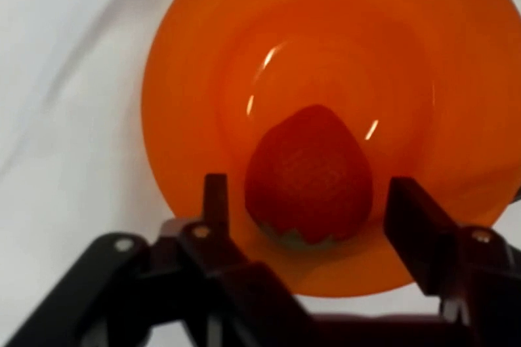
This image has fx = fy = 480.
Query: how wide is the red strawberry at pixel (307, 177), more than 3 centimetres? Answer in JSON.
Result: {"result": true}
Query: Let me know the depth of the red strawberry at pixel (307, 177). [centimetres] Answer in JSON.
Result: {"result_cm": 16.2}
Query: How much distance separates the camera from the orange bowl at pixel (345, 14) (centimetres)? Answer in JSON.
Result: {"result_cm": 17.1}
